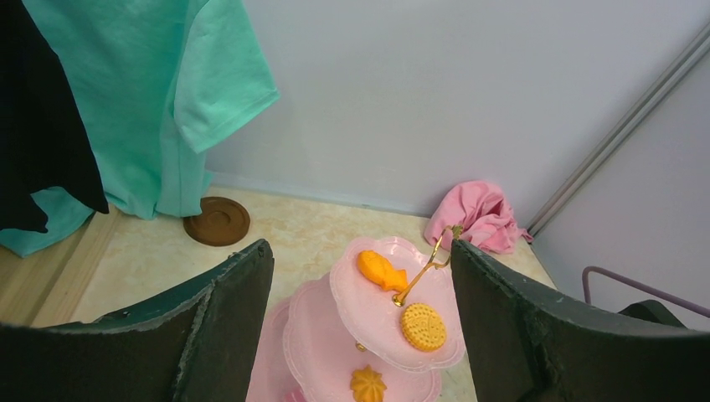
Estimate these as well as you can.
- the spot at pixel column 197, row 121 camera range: 40.4 centimetres
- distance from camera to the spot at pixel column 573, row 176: 89.2 centimetres
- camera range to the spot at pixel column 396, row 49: 62.5 centimetres
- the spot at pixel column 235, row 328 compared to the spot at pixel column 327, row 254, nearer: the spot at pixel column 235, row 328
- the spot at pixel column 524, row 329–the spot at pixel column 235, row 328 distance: 7.8 centimetres
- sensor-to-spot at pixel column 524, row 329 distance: 8.2 centimetres
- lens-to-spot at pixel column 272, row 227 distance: 66.7 centimetres
